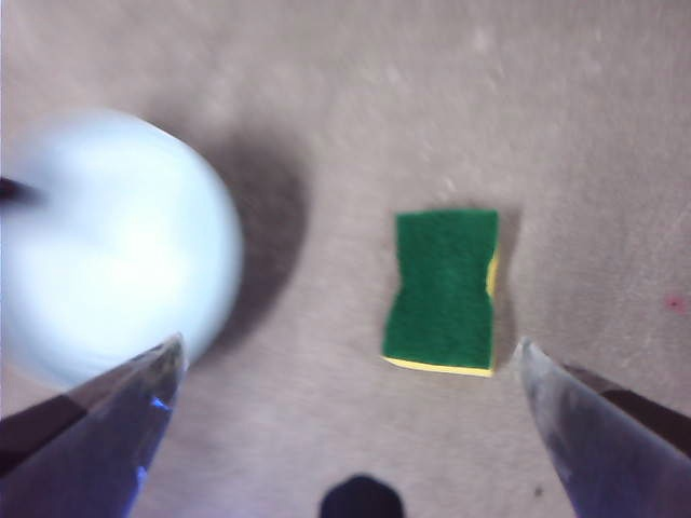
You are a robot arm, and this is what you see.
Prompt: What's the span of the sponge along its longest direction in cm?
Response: Around 10.2 cm

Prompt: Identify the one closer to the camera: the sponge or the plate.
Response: The sponge

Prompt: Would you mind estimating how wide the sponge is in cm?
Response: Around 5.8 cm

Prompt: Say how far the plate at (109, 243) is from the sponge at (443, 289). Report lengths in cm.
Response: Around 27.7 cm

